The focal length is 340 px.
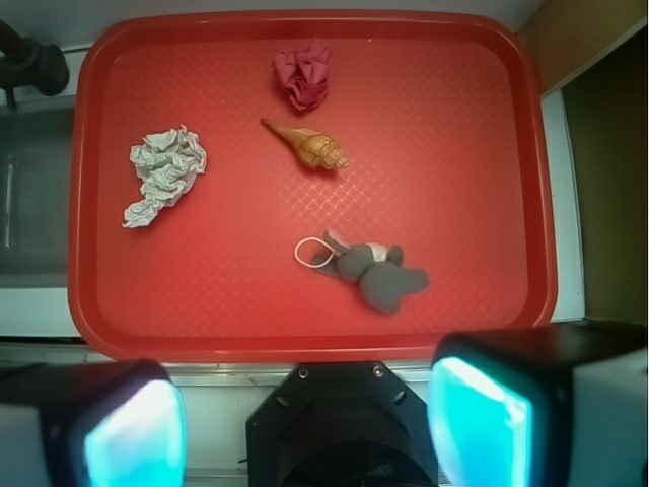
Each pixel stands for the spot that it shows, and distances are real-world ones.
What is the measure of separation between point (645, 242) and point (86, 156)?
1.503 feet

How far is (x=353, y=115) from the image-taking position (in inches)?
11.33

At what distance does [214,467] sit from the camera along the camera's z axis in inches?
10.39

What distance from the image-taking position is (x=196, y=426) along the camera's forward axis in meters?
0.266

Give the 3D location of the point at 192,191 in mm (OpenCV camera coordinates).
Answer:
(-97, -48, 277)

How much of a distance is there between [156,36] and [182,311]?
0.795ft

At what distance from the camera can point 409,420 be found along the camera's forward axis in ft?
0.815

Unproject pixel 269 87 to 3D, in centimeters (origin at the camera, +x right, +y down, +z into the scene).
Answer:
(-3.4, -14.0, 28.7)

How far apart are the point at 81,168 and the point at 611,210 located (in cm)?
45.1

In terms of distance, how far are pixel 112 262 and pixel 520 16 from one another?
1.389 ft

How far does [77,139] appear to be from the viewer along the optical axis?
26.5 cm

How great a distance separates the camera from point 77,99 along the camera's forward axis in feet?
0.883

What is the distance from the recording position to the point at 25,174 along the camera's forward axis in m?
0.280

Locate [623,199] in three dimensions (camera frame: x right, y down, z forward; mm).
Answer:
(265, -41, 256)

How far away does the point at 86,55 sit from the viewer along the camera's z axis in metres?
0.275

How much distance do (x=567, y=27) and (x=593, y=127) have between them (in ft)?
0.304

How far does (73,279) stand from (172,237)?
0.085 m

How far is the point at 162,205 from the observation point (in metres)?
0.254
